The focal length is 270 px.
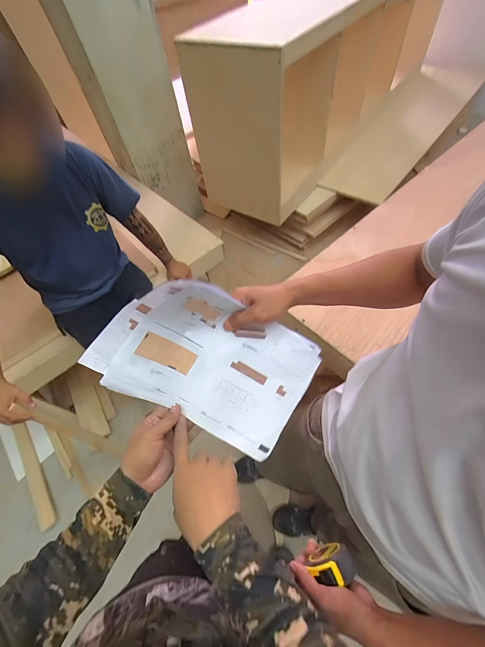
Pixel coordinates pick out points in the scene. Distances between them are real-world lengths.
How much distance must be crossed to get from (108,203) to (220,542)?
3.365 feet

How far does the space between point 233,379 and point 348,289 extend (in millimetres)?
240

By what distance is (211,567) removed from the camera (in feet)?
0.998

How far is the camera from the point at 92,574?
1.107 ft

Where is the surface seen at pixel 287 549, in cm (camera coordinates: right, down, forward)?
(17.8, 89.0, 106.8)

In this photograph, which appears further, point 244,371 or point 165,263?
point 165,263

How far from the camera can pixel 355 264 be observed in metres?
0.450

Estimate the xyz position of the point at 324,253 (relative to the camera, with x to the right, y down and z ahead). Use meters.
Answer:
(0.242, -0.207, 0.805)

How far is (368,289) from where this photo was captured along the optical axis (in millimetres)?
447

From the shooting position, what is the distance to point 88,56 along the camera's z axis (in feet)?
4.460

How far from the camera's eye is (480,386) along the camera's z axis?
0.220 meters

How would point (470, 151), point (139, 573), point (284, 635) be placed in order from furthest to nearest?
point (470, 151), point (139, 573), point (284, 635)

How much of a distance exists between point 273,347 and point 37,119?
31.15 inches

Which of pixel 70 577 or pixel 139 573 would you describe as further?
pixel 139 573

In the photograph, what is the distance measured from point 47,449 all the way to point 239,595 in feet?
4.787

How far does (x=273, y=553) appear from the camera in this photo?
1041mm

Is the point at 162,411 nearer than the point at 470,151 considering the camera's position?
Yes

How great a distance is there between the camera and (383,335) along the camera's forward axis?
2.099 feet

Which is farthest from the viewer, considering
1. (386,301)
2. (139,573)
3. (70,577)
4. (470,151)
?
(470,151)

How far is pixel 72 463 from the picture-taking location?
131.7 cm

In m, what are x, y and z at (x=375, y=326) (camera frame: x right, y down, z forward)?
(0.321, 0.006, 0.656)

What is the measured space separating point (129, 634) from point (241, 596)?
0.175m

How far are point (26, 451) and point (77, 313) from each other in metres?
0.834
